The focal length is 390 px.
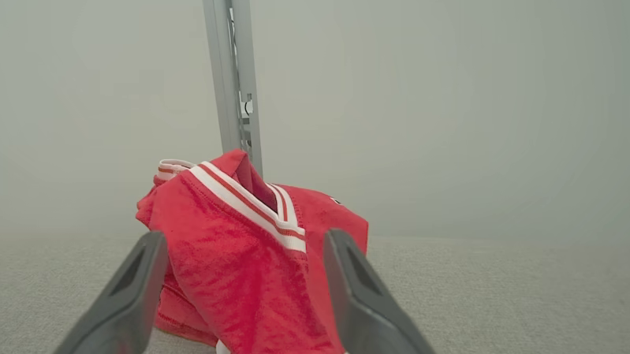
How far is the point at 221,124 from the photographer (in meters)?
0.71

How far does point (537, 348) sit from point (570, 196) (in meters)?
0.47

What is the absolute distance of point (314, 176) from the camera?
0.72m

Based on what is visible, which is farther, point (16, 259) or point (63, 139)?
point (63, 139)

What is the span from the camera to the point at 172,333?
278 mm

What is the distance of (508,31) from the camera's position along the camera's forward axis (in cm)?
62.7

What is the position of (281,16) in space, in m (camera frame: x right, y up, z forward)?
(-0.056, 0.260, 0.653)

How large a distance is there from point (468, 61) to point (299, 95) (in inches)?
10.17

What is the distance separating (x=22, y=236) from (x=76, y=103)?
0.33 meters

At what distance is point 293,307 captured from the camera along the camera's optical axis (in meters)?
0.21

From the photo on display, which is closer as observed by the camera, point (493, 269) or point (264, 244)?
point (264, 244)

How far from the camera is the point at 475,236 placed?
719 mm

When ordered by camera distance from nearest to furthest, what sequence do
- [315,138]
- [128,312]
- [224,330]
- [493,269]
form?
1. [128,312]
2. [224,330]
3. [493,269]
4. [315,138]

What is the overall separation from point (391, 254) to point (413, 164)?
304 millimetres

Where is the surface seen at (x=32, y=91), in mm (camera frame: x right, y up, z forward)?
(-563, 176, 703)

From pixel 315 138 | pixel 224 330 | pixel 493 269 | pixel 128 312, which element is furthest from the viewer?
pixel 315 138

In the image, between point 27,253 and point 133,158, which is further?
point 133,158

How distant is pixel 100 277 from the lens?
14.04 inches

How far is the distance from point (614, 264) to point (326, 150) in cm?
41.8

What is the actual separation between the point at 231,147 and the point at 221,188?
1.617 ft

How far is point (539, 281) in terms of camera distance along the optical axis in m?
0.38

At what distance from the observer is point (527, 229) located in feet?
2.33

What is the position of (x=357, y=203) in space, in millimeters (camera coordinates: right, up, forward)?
(74, -49, 727)
